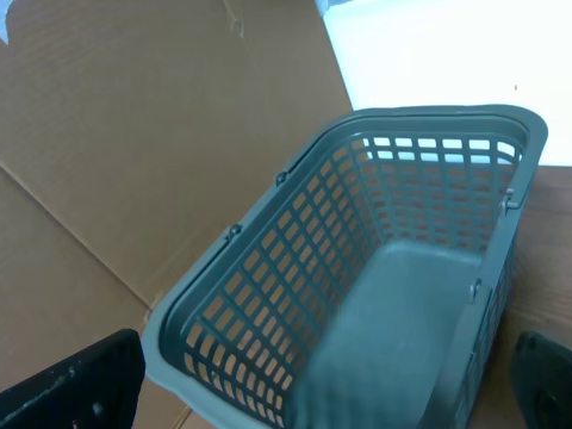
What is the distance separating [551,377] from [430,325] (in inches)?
20.59

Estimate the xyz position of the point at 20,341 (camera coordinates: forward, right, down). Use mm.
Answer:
(450, -289, 139)

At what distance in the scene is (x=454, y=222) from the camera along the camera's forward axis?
1.915 feet

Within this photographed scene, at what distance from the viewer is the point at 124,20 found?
0.486 metres

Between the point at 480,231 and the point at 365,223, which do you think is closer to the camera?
the point at 480,231

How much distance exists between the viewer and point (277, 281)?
19.83 inches

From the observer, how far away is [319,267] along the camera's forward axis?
57.8 centimetres

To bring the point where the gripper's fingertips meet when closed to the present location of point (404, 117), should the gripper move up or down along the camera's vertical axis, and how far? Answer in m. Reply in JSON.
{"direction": "up", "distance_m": 0.164}

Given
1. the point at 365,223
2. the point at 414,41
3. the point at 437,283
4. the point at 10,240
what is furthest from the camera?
the point at 414,41

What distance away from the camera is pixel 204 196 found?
0.600 m

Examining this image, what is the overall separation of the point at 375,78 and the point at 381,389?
0.597 meters

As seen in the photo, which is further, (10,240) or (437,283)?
(437,283)

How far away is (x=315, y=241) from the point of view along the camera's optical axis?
0.572 meters

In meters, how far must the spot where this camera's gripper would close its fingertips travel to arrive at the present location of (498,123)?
0.431

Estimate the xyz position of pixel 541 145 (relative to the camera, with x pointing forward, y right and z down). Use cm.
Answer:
(36.1, 25.5, -6.8)

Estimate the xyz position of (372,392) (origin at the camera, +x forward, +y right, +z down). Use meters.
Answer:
(0.517, 0.118, 0.243)

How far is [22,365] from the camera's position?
45.4 cm

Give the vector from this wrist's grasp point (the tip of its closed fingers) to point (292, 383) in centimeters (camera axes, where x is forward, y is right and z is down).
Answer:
(46.2, 0.2, 20.9)

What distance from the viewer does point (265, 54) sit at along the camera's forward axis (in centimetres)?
65.5

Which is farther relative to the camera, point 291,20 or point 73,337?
point 291,20

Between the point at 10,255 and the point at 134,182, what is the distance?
0.500 feet

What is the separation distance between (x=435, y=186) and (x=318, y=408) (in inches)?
14.07

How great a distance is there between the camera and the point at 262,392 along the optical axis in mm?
508

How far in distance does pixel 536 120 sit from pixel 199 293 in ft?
1.321

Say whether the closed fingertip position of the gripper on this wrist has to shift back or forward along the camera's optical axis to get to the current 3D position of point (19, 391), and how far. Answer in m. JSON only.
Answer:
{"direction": "back", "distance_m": 0.026}

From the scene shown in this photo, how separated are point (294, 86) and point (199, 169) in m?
0.258

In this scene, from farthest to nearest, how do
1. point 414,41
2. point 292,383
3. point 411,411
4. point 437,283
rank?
1. point 414,41
2. point 437,283
3. point 292,383
4. point 411,411
